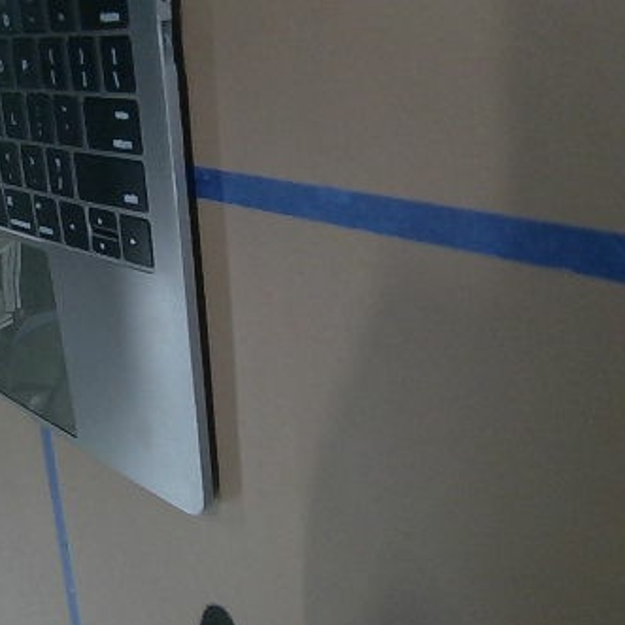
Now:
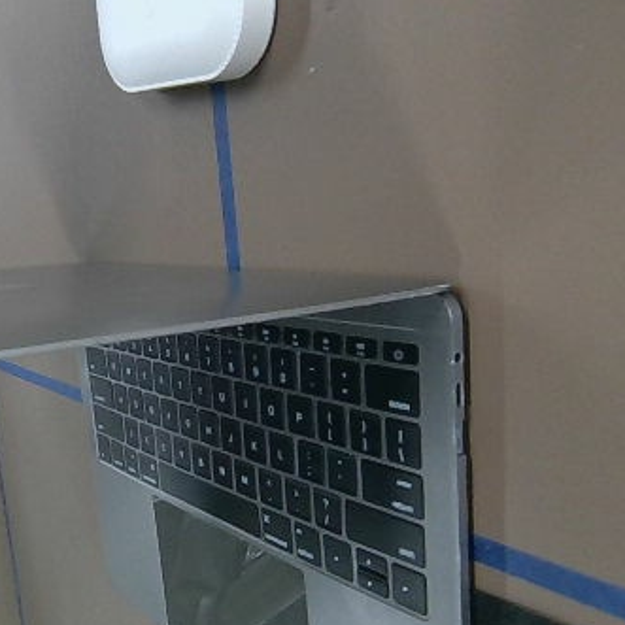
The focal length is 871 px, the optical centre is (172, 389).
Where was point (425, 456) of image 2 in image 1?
[138, 73]
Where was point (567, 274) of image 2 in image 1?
out of view
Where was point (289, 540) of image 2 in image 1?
[31, 220]
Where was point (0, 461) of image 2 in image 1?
out of view
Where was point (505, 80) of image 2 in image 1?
out of view
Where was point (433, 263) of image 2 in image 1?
out of view
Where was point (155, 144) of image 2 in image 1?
out of view
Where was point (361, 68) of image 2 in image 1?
out of view
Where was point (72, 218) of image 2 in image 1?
out of view
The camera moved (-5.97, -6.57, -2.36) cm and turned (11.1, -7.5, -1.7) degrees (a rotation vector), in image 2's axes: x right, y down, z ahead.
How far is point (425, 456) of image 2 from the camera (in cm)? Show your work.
Match in image 1: (138, 73)
Lens distortion: small
Without the rotation = (138, 73) rotated by (-11.1, 7.5, 1.7) degrees = (258, 254)
Disparity in y = 254 - 456 = -202 px
Pixels from centre = 254 - 389 = -135 px
Depth = (focal length · move down - pixels from centre · move ahead) / disparity = (871 · (-6.57) - (-135) · (-2.36)) / (-202) = (-5722.47 - 318.6) / (-202) = -6041.07 / (-202) = 29.9 cm
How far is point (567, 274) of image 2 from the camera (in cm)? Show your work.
Match in image 1: out of view, so can't triangulate
Estimated depth ≈ 24.8 cm
